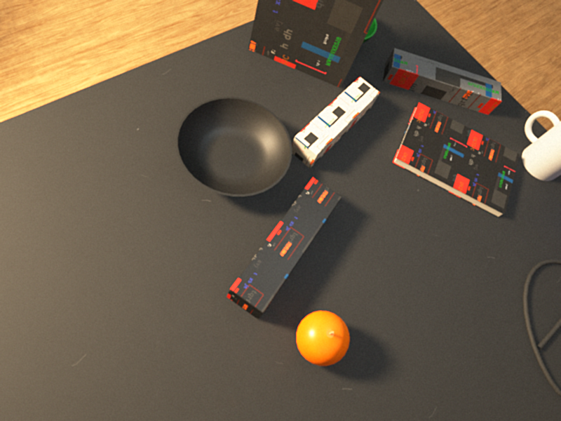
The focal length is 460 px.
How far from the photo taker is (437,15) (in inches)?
84.86

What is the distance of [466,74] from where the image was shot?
78.1 centimetres

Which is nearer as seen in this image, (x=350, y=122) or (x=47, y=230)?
(x=47, y=230)

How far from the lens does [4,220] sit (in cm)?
55.9

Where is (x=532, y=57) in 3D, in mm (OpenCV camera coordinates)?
(1200, -726, 2171)

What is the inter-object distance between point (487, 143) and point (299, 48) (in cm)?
34.9

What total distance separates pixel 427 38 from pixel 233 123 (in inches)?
17.23

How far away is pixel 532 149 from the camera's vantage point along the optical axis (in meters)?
0.759

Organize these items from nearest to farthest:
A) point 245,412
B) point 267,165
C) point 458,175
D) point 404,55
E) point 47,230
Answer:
point 245,412 → point 47,230 → point 267,165 → point 458,175 → point 404,55

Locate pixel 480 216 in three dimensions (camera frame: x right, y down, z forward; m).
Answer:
(0.312, 0.009, 0.711)

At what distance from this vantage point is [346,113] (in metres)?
0.690

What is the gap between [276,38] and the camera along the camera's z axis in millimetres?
716

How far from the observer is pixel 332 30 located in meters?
0.669

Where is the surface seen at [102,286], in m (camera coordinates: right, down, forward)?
(-0.214, 0.092, 0.550)

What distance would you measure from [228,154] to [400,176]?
10.61 inches

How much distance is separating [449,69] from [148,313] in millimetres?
620

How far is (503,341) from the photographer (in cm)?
63.1

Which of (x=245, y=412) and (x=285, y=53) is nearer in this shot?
(x=245, y=412)

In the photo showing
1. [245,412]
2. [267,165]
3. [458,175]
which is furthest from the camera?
[458,175]

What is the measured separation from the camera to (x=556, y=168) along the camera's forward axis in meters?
0.735

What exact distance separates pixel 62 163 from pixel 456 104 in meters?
0.639

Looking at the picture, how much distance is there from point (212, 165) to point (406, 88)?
375mm

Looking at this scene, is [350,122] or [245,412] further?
[350,122]
